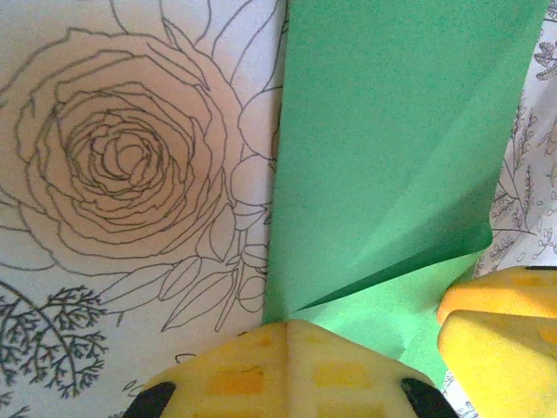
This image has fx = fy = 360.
I'd like to know the distance between the point at (105, 274) and the point at (45, 74).
(A) 3.4 cm
(B) 1.5 cm
(C) 2.3 cm
(D) 5.0 cm
(A) 3.4 cm

I'd like to know the distance between the point at (395, 3) and the point at (247, 213).
(A) 5.6 cm
(B) 10.6 cm
(C) 38.2 cm
(D) 20.2 cm
(A) 5.6 cm

I'd like to know the distance between the point at (403, 17) and the point at (463, 81). Report lengths in centimeters.
3.2 cm

Please tell me whether the point at (463, 81) or the point at (395, 3) is farther from the camera.
(A) the point at (395, 3)
(B) the point at (463, 81)
(B) the point at (463, 81)

Say the depth of the point at (403, 17).
(A) 2.1 cm
(B) 4.1 cm
(C) 8.1 cm
(D) 1.1 cm
(C) 8.1 cm

Need to know the nearer one: the point at (45, 74) or the point at (247, 213).
(A) the point at (247, 213)
(B) the point at (45, 74)
(B) the point at (45, 74)

